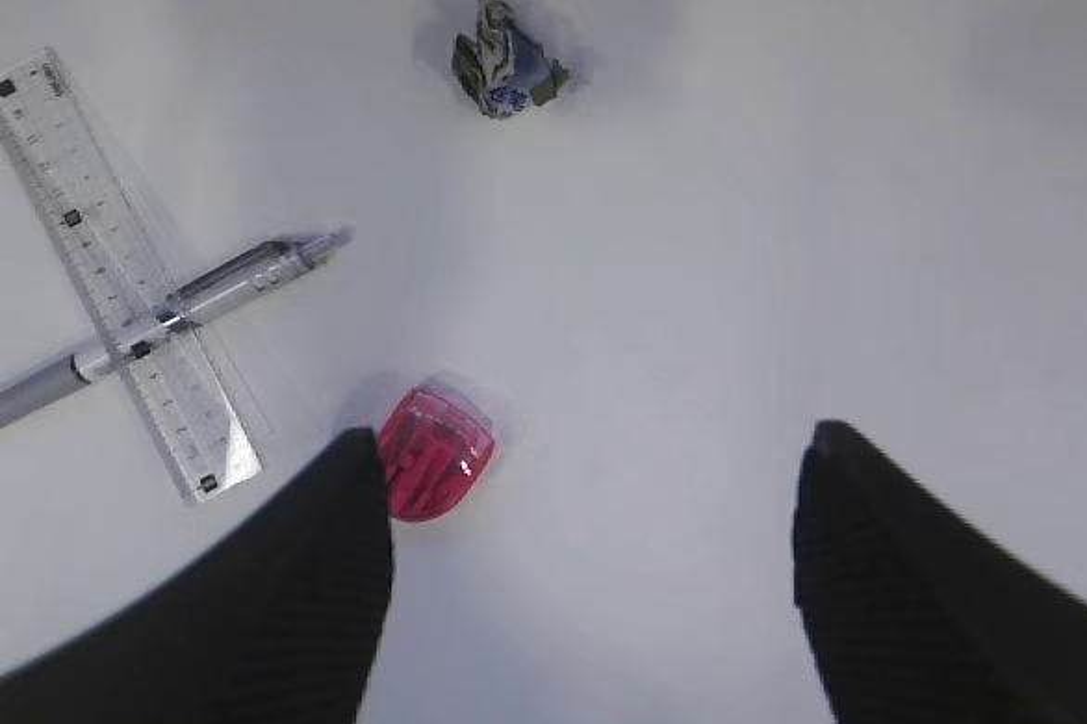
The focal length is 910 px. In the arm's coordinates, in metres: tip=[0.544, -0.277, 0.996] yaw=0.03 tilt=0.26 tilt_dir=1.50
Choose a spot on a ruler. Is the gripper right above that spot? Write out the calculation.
Ruler: pixel (117, 271)
Spot straight below the gripper: (562, 236)
Error right in the image ≈ -0.150 m
Error up in the image ≈ -0.009 m
Image right, in the arm's axes = (cos(yaw), sin(yaw)) = (cos(0.03), sin(0.03)) = (1.000, 0.030)
Image up, in the arm's axes = (-sin(yaw), cos(yaw)) = (-0.030, 1.000)
Move = error right × image right + error up × image up = -0.150 × (1.000, 0.030) + (-0.009) × (-0.030, 1.000) = (-0.150, -0.013) m
Target = tip + move = (0.544, -0.277) + (-0.150, -0.013) = (0.394, -0.290) m
Distance to move = √((-0.150)² + (-0.013)²) = 0.151 m
Lined up (within 0.02 m)? 0.151 ≥ 0.02, so no
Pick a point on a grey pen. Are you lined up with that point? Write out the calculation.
Grey pen: pixel (282, 258)
Spot straight below the gripper: (562, 236)
Error right in the image ≈ -0.094 m
Error up in the image ≈ -0.005 m
Image right, in the arm's axes = (cos(yaw), sin(yaw)) = (cos(0.03), sin(0.03)) = (1.000, 0.030)
Image up, in the arm's axes = (-sin(yaw), cos(yaw)) = (-0.030, 1.000)
Move = error right × image right + error up × image up = -0.094 × (1.000, 0.030) + (-0.005) × (-0.030, 1.000) = (-0.094, -0.008) m
Target = tip + move = (0.544, -0.277) + (-0.094, -0.008) = (0.450, -0.285) m
Distance to move = √((-0.094)² + (-0.008)²) = 0.094 m
Lined up (within 0.02 m)? 0.094 ≥ 0.02, so no
